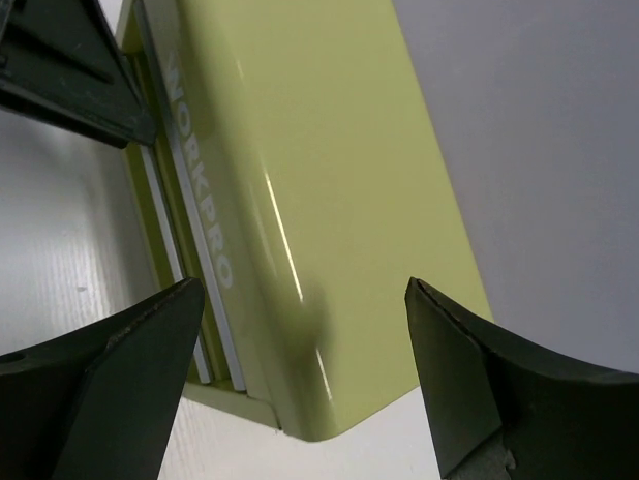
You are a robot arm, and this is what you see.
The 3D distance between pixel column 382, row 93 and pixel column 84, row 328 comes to 20.0 cm.
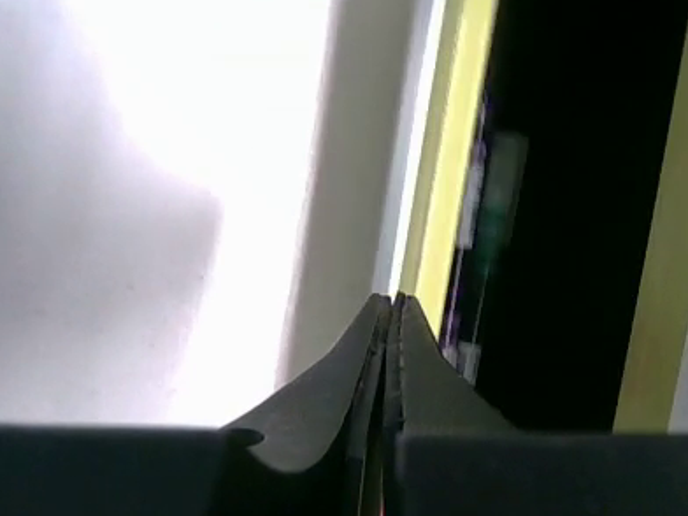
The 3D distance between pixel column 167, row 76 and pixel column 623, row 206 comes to 18.5 cm.
